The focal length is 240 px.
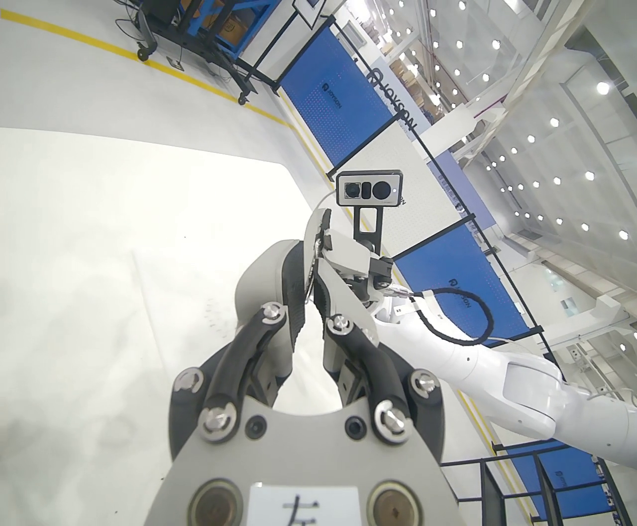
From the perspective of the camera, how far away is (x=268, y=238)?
1.690 ft

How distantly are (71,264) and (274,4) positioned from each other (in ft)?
10.91

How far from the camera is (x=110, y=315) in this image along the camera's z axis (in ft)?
0.81

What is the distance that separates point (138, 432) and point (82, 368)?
8.2cm

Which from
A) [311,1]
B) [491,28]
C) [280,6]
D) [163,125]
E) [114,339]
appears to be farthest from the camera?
[491,28]

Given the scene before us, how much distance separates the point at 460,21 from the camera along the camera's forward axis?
12.412 ft

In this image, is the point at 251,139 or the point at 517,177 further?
the point at 517,177

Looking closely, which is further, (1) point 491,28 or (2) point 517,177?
(2) point 517,177

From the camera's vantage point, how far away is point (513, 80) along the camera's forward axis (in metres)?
3.63

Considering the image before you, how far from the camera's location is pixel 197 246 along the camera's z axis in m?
0.37

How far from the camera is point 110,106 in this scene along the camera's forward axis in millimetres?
1187

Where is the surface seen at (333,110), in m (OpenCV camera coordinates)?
(0.302, -1.949, 2.995)

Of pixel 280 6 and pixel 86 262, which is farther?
pixel 280 6

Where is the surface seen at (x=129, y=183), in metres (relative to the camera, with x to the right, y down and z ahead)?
(-0.257, -0.114, 0.329)

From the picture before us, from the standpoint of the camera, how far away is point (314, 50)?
2.91 meters

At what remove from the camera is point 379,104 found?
2.72 metres

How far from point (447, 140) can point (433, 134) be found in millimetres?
282

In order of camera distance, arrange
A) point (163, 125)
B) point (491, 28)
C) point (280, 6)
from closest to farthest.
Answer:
point (163, 125) < point (280, 6) < point (491, 28)

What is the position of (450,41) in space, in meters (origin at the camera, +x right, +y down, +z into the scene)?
(2.799, -4.406, 4.376)

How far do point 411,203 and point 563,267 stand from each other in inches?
174.33

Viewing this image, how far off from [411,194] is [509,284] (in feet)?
4.89

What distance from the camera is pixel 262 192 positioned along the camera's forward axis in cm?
58.0

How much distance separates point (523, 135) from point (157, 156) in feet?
22.12
